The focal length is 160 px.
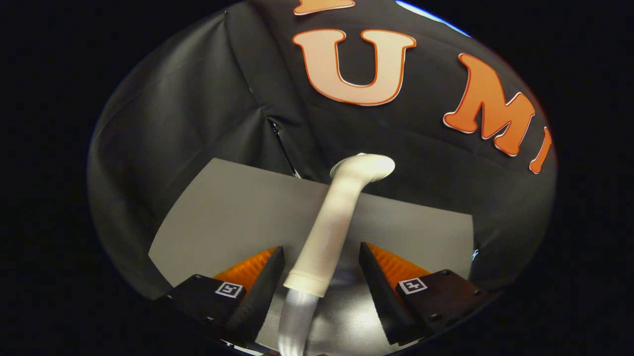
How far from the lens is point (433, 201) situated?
0.68 meters

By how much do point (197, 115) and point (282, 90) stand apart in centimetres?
34.1

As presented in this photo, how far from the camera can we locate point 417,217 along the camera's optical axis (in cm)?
20.7

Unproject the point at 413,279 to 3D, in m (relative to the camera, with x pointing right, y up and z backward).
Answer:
(0.056, -0.066, -0.070)

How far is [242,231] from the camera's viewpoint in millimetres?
212

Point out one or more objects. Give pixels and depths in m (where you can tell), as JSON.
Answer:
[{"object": "grey tabletop", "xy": [227, 212], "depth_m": 0.235}, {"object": "white garment steamer", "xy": [332, 222]}, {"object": "pale hose", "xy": [296, 321]}]

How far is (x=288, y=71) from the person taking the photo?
1.466 ft

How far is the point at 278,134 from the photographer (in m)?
0.72

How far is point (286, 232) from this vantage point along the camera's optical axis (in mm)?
209

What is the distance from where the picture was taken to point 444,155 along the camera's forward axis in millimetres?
456

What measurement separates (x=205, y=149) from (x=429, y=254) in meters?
0.71

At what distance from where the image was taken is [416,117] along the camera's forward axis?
40.9cm

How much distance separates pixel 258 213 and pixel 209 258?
122 millimetres

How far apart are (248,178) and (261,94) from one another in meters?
0.50

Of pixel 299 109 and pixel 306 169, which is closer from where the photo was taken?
pixel 299 109

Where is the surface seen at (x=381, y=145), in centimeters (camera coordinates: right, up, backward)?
(22.9, 17.0, -57.5)

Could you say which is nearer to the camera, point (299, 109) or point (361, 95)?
point (361, 95)
